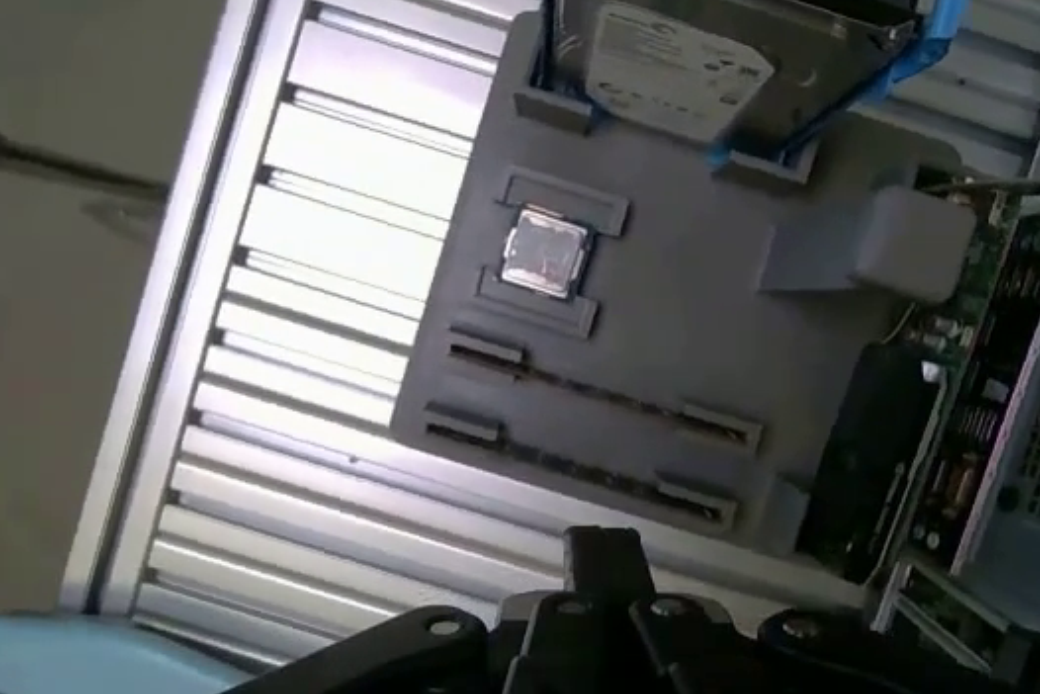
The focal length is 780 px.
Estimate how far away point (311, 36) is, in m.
0.358
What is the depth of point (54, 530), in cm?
117.6
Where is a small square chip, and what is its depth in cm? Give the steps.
Location: (548, 246)
Opposite edges: (507, 240), (582, 265)
Apparent size = sqrt((582 - 507)**2 + (265 - 240)**2) = 79 px
Physical size ~ 3.5 cm
Depth = focal length * physical size / apparent size = 780 * 3.5 / 79 = 34.6 cm
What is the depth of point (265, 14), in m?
0.363
